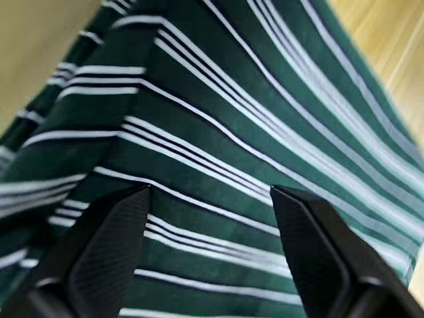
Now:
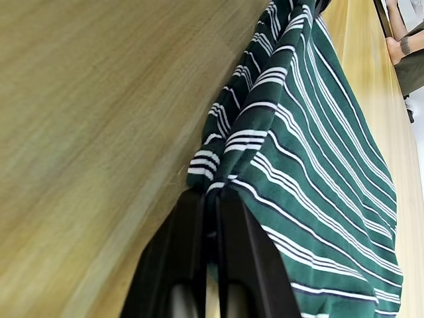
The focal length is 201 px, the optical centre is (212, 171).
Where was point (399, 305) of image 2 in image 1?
out of view
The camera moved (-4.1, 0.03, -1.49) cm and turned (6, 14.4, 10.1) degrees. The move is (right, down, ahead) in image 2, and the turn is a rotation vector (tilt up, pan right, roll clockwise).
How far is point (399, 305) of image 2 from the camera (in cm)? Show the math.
Match in image 1: out of view, so can't triangulate
Depth ≈ 23.6 cm
